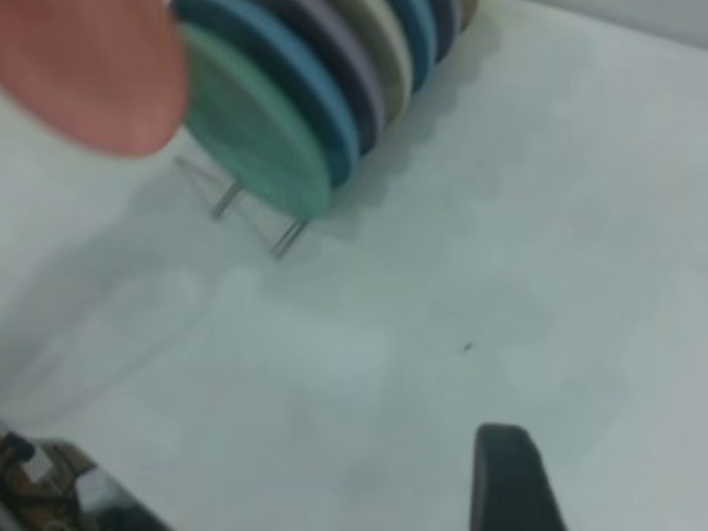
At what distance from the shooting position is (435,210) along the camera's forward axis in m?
0.682

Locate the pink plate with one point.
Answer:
[68, 45]

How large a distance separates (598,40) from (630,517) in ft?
1.366

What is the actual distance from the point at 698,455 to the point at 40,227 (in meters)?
0.643

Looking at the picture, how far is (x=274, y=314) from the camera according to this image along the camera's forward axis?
2.228 feet

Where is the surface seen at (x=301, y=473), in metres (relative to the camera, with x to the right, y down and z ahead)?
(-0.040, 0.160, 0.601)

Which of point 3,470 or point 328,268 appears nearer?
point 328,268

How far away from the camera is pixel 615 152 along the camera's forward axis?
0.657m

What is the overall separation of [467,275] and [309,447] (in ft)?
0.614

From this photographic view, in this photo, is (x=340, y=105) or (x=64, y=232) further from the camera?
(x=64, y=232)

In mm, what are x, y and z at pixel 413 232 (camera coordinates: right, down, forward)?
(51, -28, 678)

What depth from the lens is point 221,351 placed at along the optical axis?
2.219 feet

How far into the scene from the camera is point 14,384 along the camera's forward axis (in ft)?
2.380

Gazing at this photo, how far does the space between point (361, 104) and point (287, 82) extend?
6.4 cm

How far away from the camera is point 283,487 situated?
0.600m

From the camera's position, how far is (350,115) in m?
0.600

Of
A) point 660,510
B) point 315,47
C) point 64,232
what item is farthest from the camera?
point 64,232

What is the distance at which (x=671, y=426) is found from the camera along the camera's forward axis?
1.775 feet
